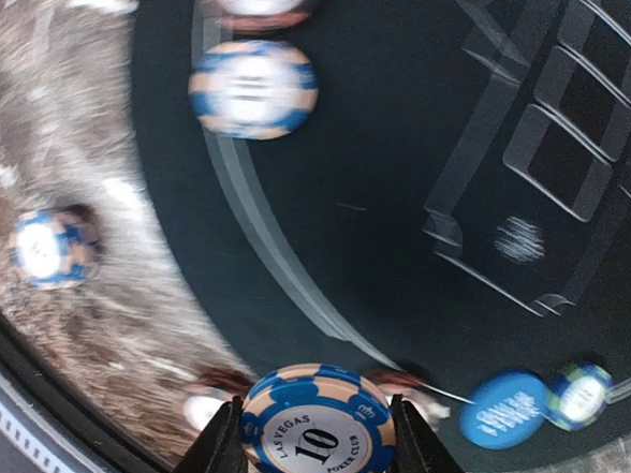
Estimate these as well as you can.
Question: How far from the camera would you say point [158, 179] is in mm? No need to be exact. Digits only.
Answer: 156

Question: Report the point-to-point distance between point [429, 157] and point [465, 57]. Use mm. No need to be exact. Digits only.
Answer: 48

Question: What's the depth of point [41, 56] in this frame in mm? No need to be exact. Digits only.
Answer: 151

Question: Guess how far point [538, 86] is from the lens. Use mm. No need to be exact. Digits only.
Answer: 137

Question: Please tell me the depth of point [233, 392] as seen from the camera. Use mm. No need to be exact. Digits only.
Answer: 163

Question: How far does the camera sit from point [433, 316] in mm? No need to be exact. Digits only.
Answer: 158

